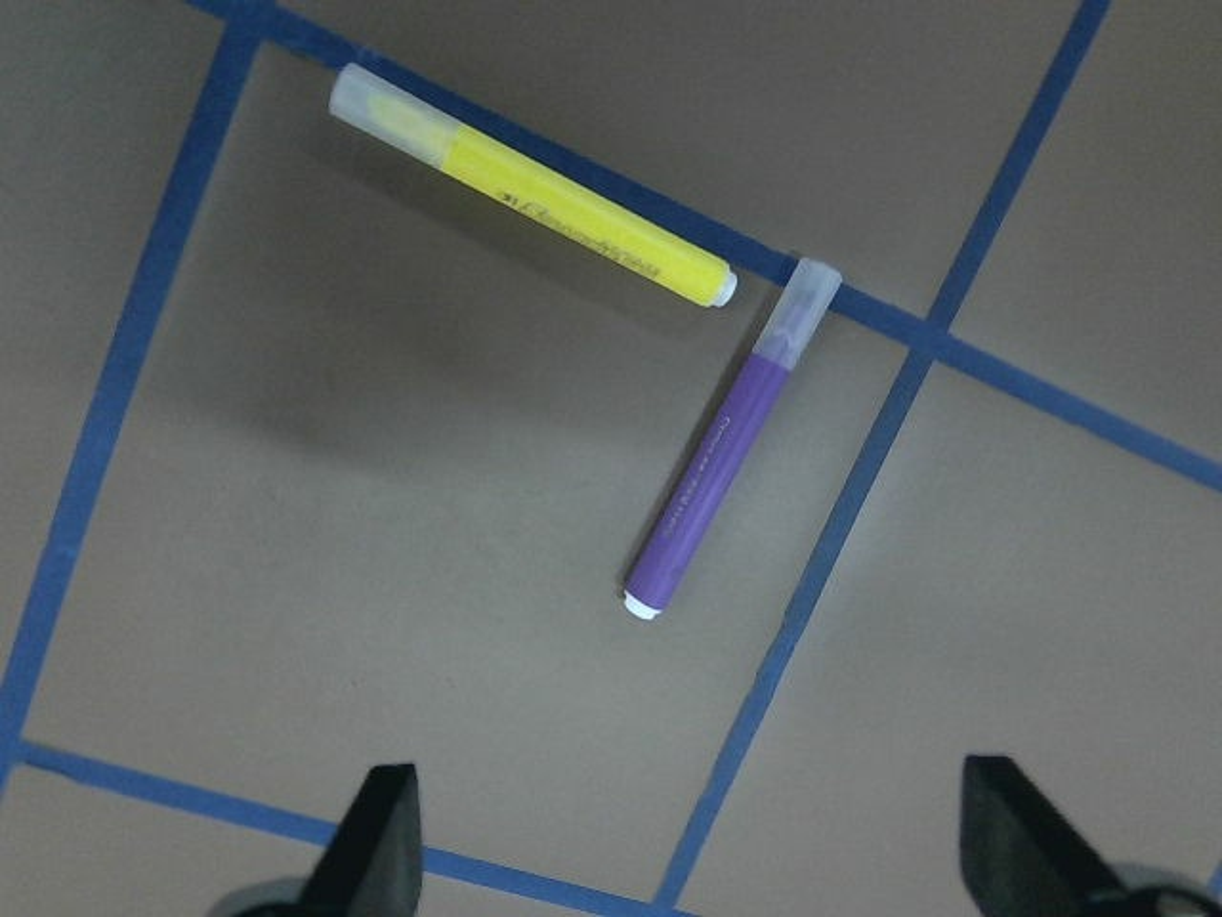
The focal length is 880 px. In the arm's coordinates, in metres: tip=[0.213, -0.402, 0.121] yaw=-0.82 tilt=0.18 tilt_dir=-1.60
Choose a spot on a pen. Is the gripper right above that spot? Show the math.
Pen: at (684, 520)
Where the gripper would land: (604, 551)
Gap right in the picture ≈ 0.025 m
Gap up in the picture ≈ 0.011 m
Picture right, in the arm's axes = (cos(yaw), sin(yaw)) = (cos(-0.82), sin(-0.82)) = (0.682, -0.731)
Picture up, in the arm's axes = (-sin(yaw), cos(yaw)) = (0.731, 0.682)
Move = gap right × picture right + gap up × picture up = 0.025 × (0.682, -0.731) + 0.011 × (0.731, 0.682) = (0.025, -0.011) m
Target = tip + move = (0.213, -0.402) + (0.025, -0.011) = (0.238, -0.413) m
Distance to move = √(0.025² + (-0.011)²) = 0.027 m
Lined up (within 0.02 m)? 0.027 ≥ 0.02, so no
